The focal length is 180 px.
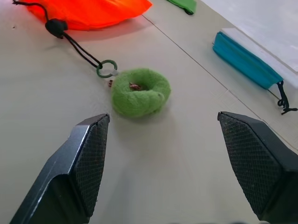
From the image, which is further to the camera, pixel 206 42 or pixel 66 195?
pixel 206 42

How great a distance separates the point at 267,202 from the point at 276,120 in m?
0.286

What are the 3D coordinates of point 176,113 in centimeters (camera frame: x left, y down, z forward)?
(-3.5, 0.2, 21.2)

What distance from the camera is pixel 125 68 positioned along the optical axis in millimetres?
229

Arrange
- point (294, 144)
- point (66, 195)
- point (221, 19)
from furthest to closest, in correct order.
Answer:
1. point (221, 19)
2. point (294, 144)
3. point (66, 195)

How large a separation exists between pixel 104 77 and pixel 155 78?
0.056 meters

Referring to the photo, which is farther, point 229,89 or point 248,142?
point 229,89

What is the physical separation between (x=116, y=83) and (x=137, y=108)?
34 millimetres

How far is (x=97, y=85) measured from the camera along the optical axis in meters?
0.196

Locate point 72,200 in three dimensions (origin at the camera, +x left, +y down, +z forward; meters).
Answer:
(0.025, 0.030, 0.062)

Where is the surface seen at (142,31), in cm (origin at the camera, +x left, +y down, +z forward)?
(0.7, -14.0, 31.9)

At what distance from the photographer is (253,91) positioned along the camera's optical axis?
328 millimetres

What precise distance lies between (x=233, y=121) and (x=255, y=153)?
21 millimetres

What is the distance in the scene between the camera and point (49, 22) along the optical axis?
0.646ft

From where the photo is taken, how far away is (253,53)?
316 mm

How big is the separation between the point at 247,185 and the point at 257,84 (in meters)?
0.334

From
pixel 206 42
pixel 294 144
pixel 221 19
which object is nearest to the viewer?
pixel 294 144

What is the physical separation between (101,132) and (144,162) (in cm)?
7.8

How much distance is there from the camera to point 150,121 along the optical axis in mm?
189

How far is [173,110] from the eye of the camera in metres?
0.214

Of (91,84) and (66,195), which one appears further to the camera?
(91,84)

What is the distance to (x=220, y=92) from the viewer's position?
289 mm

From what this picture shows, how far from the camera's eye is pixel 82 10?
23.5cm
